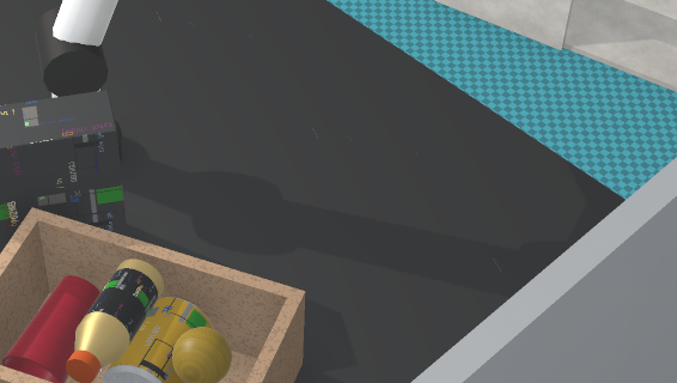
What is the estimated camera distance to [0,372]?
4.340 ft

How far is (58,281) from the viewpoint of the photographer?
151.7cm

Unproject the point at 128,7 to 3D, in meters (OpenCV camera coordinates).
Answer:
(-0.276, -0.241, 1.863)

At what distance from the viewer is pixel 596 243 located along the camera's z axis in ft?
2.87

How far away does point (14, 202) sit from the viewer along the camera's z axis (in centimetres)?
145.8

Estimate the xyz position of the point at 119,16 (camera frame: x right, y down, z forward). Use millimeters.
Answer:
(-286, -229, 1851)

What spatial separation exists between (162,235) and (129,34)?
1.136ft

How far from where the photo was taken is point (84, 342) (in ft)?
4.37

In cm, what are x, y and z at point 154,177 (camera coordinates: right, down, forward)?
(-21.4, -1.6, 166.0)

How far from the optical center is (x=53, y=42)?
1.53 meters

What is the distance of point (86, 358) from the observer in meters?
1.32

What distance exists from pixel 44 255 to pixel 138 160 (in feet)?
0.74

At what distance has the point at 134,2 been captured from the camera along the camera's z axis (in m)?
1.87

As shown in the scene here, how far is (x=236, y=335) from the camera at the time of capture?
57.98 inches
